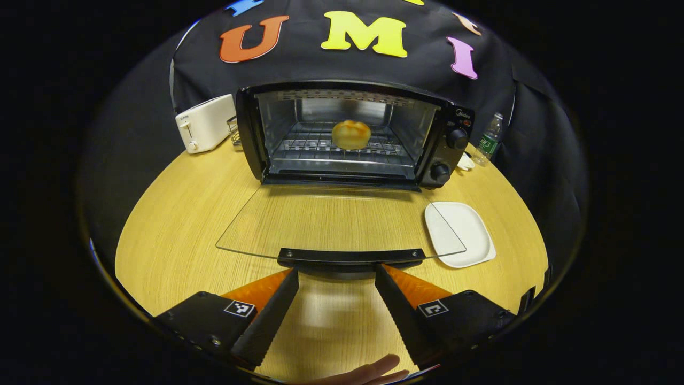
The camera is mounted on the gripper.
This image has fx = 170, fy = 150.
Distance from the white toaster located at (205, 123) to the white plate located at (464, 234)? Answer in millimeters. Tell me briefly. Close to 625 millimetres.
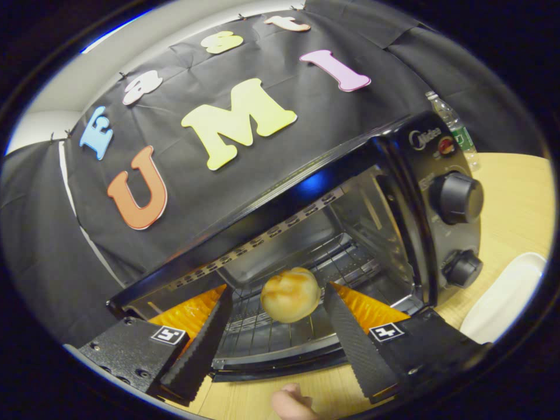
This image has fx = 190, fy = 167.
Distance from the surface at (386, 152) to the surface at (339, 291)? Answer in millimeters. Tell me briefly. Close to 116 millimetres.
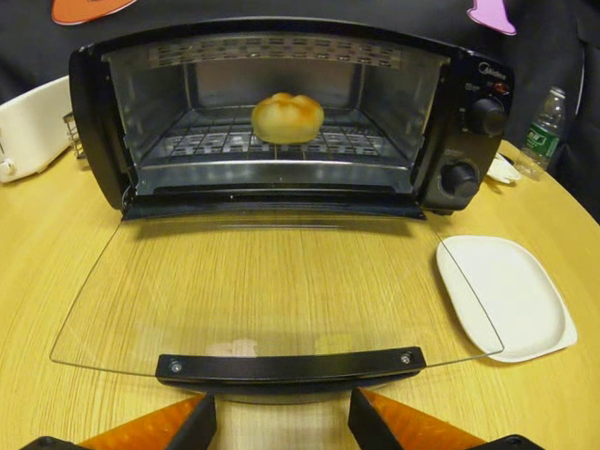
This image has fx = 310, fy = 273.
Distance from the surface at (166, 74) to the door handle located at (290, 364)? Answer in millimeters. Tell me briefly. Close to 326 millimetres.
